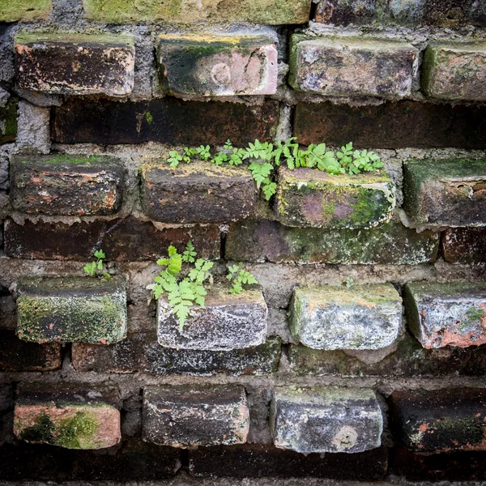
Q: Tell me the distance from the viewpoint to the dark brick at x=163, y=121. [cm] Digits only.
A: 90.2
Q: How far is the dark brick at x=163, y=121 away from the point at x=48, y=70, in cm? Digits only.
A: 12.1
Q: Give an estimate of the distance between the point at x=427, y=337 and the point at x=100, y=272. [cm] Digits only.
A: 33.3
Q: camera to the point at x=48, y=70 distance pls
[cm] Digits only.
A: 84.4
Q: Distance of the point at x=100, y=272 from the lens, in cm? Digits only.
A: 94.4
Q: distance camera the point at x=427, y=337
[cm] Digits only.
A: 93.5
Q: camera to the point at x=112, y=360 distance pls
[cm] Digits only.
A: 96.5
